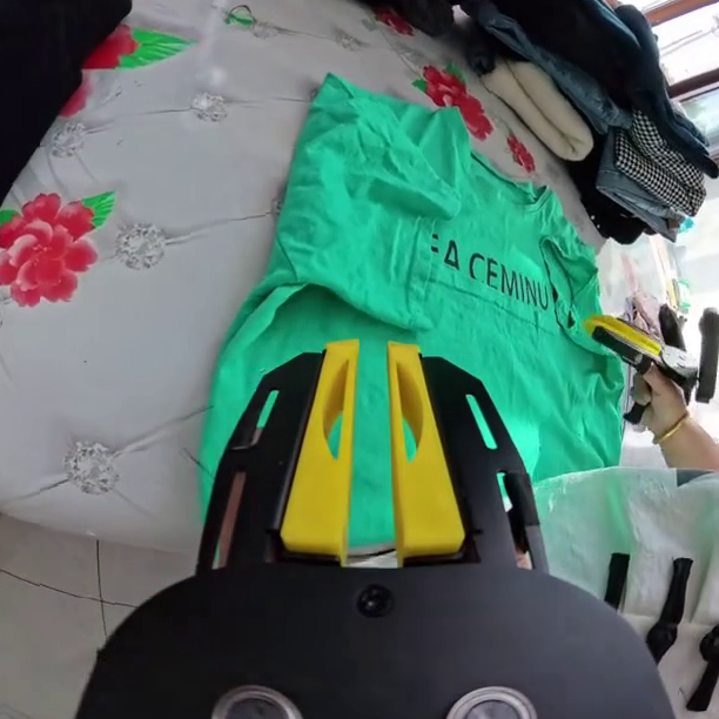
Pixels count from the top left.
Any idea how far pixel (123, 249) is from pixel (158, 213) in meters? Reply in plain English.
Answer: Measured in 3D, the distance from pixel (123, 249) to pixel (158, 213) is 0.037 m.
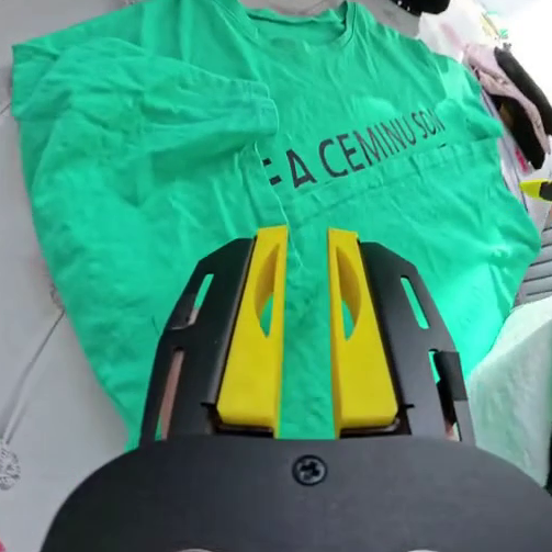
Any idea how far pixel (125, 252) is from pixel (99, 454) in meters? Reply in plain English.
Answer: Measured in 3D, the distance from pixel (125, 252) to pixel (99, 454) is 0.118 m.
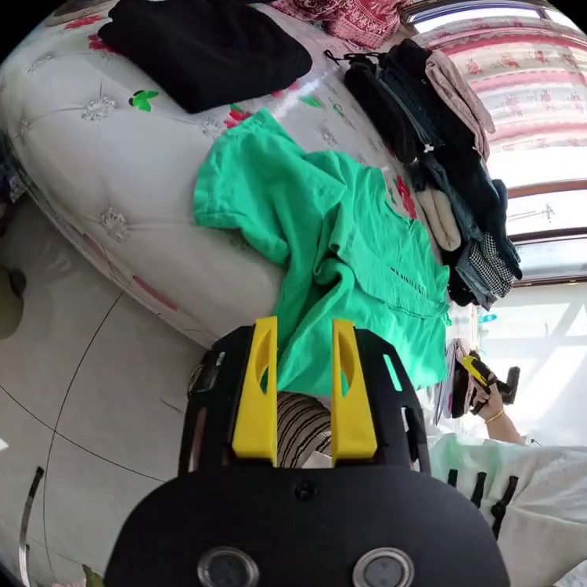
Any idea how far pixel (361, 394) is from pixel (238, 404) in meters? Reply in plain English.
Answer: Measured in 3D, the distance from pixel (361, 394) to pixel (238, 404) is 0.045 m.
